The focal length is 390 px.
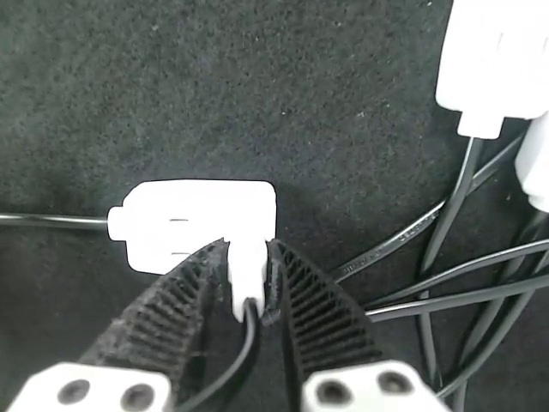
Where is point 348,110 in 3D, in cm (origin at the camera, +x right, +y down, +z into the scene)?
(2.6, -2.9, 12.7)

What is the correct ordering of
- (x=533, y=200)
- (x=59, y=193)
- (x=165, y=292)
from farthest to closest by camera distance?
(x=59, y=193) → (x=533, y=200) → (x=165, y=292)

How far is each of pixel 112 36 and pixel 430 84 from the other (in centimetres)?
10.1

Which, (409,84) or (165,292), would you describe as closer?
(165,292)

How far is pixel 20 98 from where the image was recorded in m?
0.133

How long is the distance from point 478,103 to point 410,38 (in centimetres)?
2.9

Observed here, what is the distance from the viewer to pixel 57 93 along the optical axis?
0.132m

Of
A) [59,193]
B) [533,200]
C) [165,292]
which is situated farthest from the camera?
[59,193]

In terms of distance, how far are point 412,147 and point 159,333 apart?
0.096 metres

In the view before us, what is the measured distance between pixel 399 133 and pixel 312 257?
0.054 metres

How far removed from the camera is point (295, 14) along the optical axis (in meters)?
0.119

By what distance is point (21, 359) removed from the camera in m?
0.171

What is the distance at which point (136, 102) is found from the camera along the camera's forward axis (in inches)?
5.15

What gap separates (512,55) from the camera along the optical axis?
0.337 ft

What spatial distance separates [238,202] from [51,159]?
0.070 meters

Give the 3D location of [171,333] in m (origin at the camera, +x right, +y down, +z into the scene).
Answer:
(-0.022, 0.031, 0.089)

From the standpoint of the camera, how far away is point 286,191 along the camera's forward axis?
13.7cm

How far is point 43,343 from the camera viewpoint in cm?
16.7

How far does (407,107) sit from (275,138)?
0.043m

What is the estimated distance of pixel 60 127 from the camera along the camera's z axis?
135 millimetres

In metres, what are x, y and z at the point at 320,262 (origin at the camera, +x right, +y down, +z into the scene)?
(0.019, 0.023, 0.146)

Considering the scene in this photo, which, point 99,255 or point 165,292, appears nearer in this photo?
point 165,292
